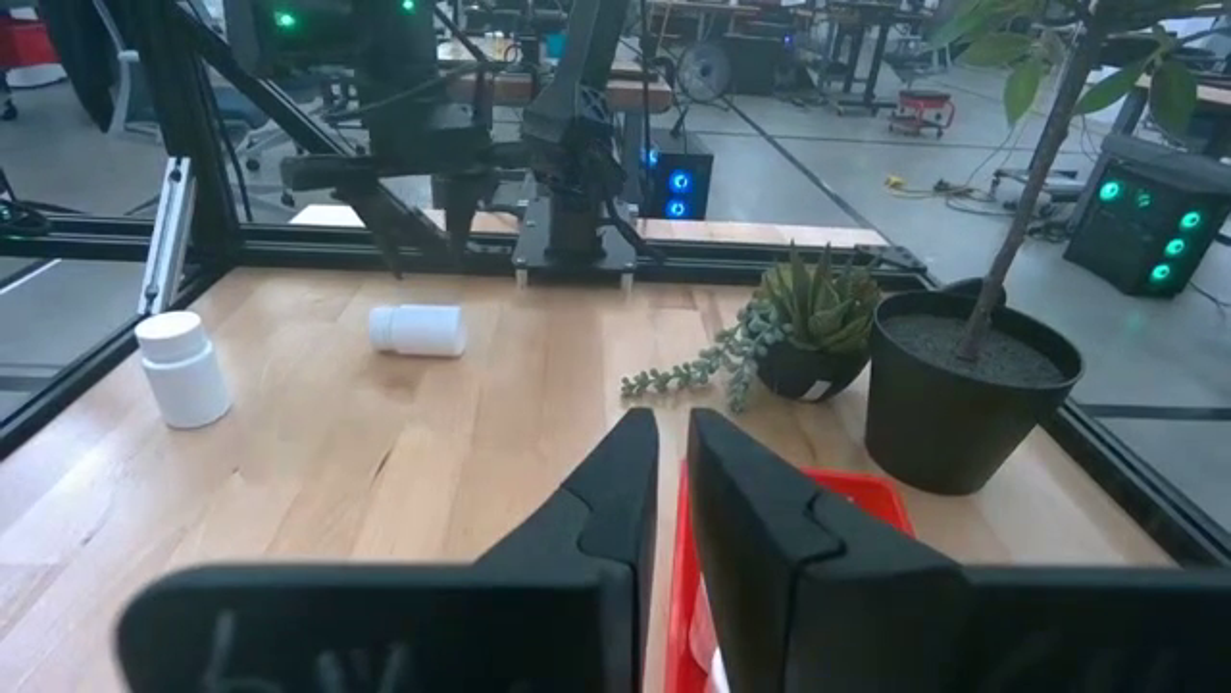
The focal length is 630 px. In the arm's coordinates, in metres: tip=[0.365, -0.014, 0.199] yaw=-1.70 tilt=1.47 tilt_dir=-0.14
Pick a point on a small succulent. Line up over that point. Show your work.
Small succulent: pixel (810, 307)
Going straight down, the gripper lands: below the image
Offset right in the image ~ 0.133 m
Offset up in the image ~ 0.314 m
Image right, in the arm's axes = (cos(yaw), sin(yaw)) = (cos(-1.70), sin(-1.70)) = (-0.129, -0.992)
Image up, in the arm's axes = (-sin(yaw), cos(yaw)) = (0.992, -0.129)
Move = offset right * image right + offset up * image up = 0.133 * (-0.129, -0.992) + 0.314 * (0.992, -0.129) = (0.294, -0.172) m
Target = tip + move = (0.365, -0.014) + (0.294, -0.172) = (0.659, -0.186) m
Length of the move = sqrt(0.294**2 + (-0.172)**2) = 0.341 m
Lined up already (within 0.02 m)? 0.341 >= 0.02, so no
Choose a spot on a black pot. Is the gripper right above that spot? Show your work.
Black pot: pixel (951, 422)
Going straight down, the gripper lands: below the image
Offset right in the image ~ 0.198 m
Offset up in the image ~ 0.221 m
Image right, in the arm's axes = (cos(yaw), sin(yaw)) = (cos(-1.70), sin(-1.70)) = (-0.129, -0.992)
Image up, in the arm's axes = (-sin(yaw), cos(yaw)) = (0.992, -0.129)
Move = offset right * image right + offset up * image up = 0.198 * (-0.129, -0.992) + 0.221 * (0.992, -0.129) = (0.194, -0.225) m
Target = tip + move = (0.365, -0.014) + (0.194, -0.225) = (0.559, -0.239) m
Length of the move = sqrt(0.194**2 + (-0.225)**2) = 0.297 m
Lined up (within 0.02 m)? 0.297 >= 0.02, so no
